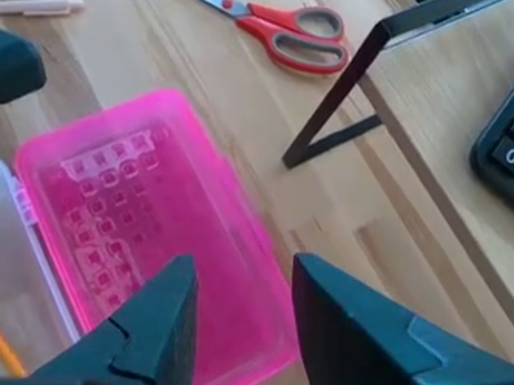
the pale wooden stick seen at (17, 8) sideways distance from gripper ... 16.5 cm left
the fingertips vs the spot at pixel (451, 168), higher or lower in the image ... lower
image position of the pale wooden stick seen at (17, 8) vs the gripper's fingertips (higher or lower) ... higher
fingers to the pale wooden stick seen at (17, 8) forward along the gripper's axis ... 34.6 cm
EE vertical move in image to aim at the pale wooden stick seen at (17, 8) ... up
